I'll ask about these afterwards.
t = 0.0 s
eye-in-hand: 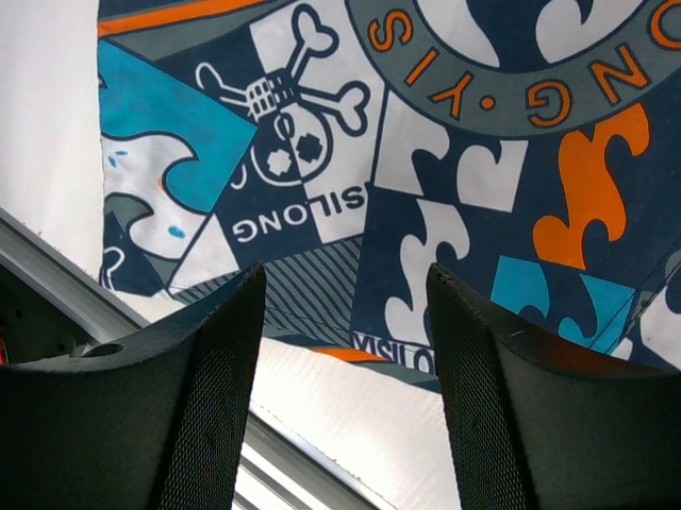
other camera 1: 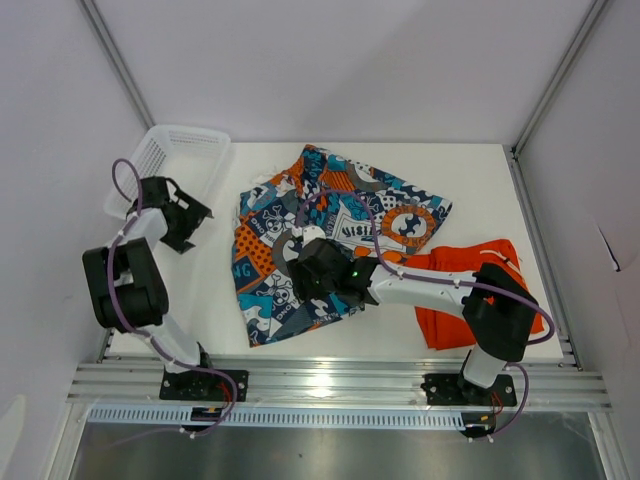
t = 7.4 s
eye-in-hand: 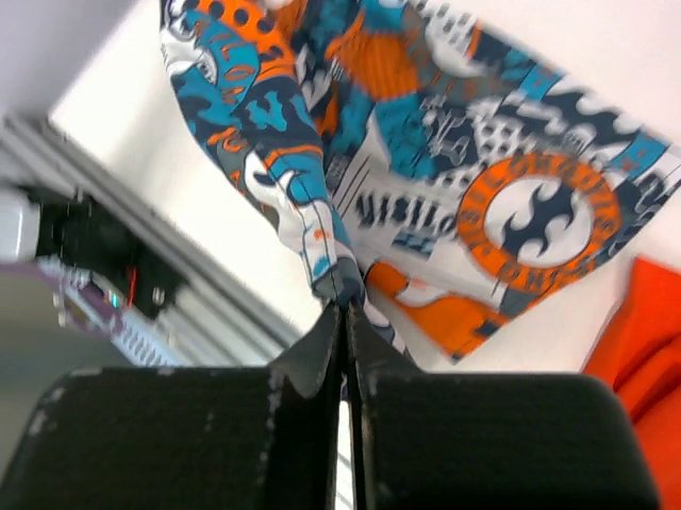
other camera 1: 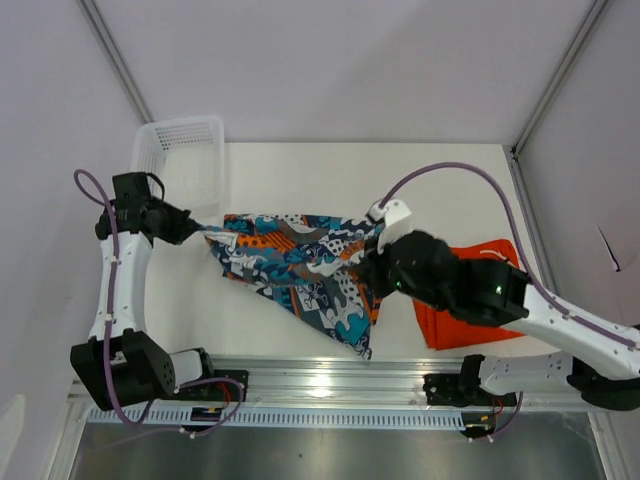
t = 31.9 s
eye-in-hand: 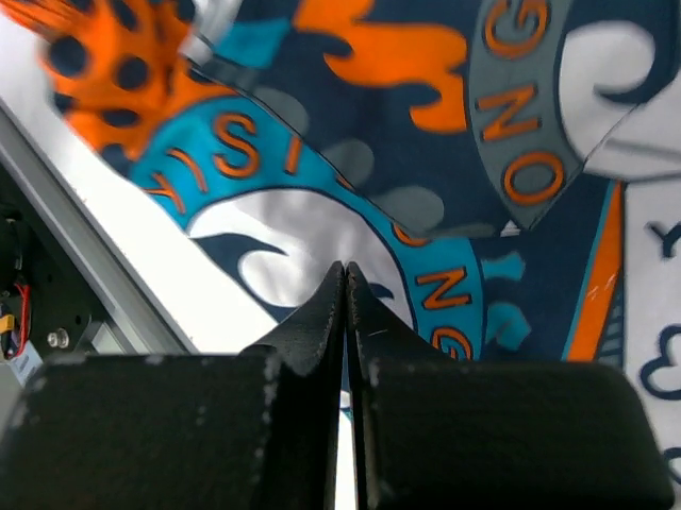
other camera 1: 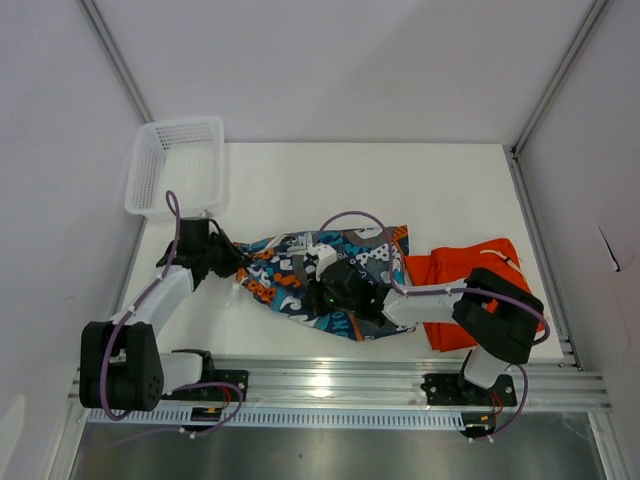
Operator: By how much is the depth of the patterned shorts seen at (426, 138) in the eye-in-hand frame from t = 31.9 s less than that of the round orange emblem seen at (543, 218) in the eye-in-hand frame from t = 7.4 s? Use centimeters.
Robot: 26.0
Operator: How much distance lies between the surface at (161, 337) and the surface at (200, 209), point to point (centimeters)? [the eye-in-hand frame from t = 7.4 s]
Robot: 16.4
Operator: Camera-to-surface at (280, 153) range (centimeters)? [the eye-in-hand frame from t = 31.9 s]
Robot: 18.7
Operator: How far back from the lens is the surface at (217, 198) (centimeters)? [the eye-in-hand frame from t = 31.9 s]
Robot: 20.2
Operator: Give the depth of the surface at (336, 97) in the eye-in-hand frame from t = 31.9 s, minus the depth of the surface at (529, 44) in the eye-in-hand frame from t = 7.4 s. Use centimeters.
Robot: -29.8
